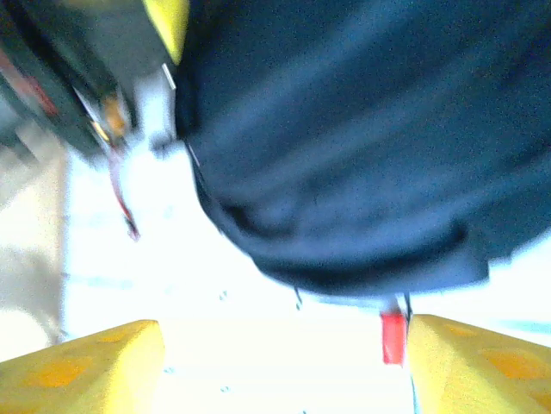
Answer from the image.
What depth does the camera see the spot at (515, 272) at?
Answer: The camera is 9 in from the spot at (515, 272).
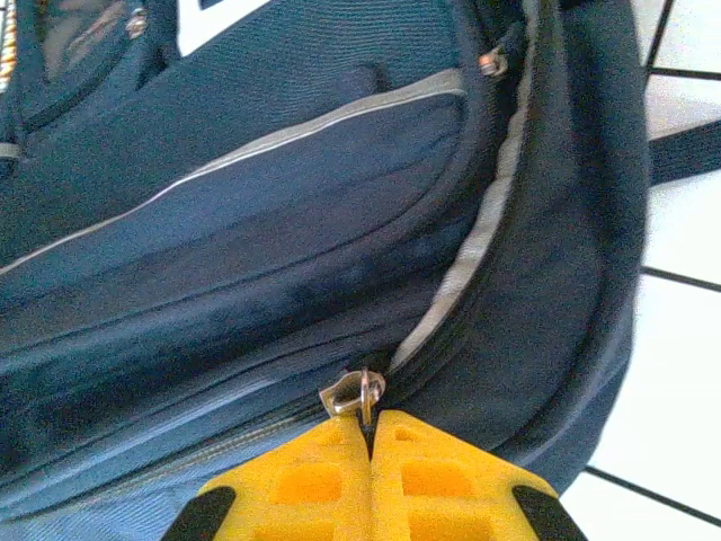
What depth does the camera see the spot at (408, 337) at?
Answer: The camera is 4 in from the spot at (408, 337).
